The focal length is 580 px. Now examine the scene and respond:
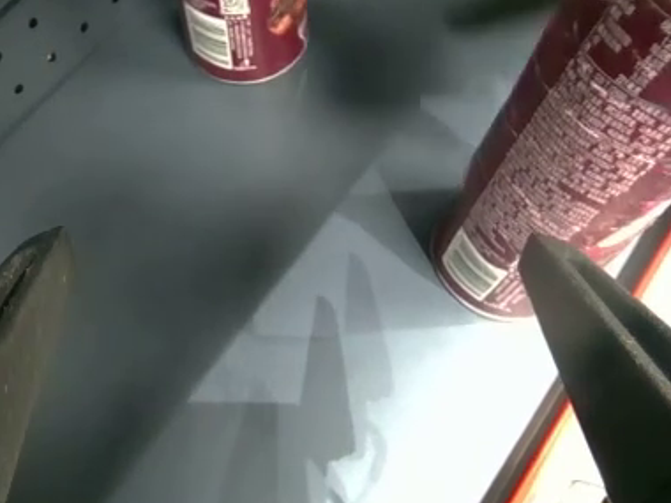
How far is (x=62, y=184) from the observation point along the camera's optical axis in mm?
271

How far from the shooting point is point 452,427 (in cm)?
24.8

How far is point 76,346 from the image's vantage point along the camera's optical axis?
0.24 metres

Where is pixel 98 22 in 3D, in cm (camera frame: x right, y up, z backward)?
(-12.7, 12.3, -29.8)

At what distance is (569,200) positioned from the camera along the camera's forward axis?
175 millimetres

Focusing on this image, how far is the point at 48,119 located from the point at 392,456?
236 mm

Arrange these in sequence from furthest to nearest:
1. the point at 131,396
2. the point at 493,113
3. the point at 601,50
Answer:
the point at 493,113, the point at 131,396, the point at 601,50

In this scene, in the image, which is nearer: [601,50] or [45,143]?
[601,50]

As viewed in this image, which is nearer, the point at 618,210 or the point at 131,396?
the point at 618,210

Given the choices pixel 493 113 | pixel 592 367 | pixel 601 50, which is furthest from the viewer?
pixel 493 113

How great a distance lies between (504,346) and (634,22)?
16.3 cm

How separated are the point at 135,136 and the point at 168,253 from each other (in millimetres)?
69

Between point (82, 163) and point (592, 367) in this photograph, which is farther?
point (82, 163)

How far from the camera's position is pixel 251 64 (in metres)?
0.29

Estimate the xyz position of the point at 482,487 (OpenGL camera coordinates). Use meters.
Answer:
(0.060, -0.097, -0.241)

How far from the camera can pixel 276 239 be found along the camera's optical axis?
0.888 feet

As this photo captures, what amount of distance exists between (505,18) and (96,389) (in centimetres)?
29.1

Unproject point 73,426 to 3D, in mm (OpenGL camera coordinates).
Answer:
(-111, -74, -227)

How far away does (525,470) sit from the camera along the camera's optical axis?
245 millimetres

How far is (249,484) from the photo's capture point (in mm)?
223

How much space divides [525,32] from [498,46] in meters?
0.02

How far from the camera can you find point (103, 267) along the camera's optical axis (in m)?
0.26

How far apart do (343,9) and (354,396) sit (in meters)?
0.22
